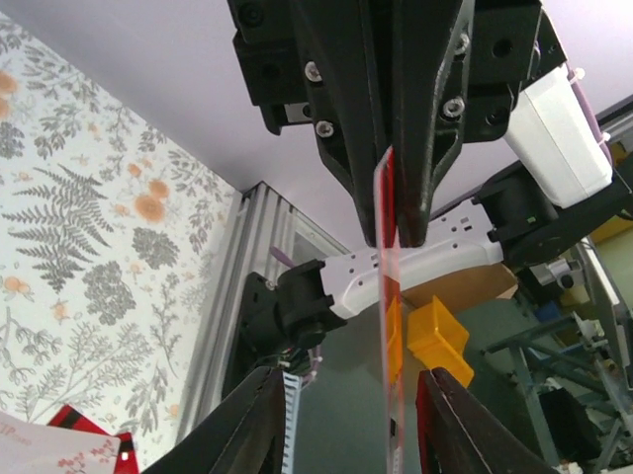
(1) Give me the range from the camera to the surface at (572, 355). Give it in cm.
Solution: I'd estimate 300cm.
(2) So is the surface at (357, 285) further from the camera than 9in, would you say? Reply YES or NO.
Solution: YES
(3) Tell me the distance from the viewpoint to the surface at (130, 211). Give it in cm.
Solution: Close to 54cm.
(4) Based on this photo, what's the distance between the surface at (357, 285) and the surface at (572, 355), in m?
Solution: Estimated: 3.22m.
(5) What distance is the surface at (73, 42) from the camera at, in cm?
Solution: The depth is 60cm.
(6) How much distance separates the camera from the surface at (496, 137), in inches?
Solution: Depth: 6in.
